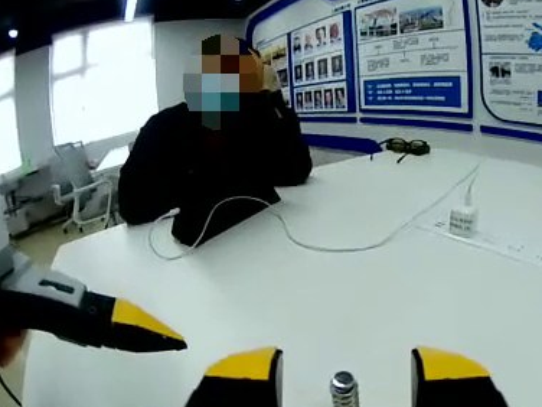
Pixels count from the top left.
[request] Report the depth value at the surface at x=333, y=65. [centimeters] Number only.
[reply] 292.5
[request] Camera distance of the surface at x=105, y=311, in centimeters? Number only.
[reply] 15.7
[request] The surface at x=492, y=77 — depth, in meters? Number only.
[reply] 1.532
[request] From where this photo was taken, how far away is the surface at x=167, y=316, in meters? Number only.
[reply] 0.308
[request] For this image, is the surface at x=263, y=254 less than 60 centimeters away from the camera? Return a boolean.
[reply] true
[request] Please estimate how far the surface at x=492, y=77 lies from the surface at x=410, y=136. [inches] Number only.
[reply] 36.2
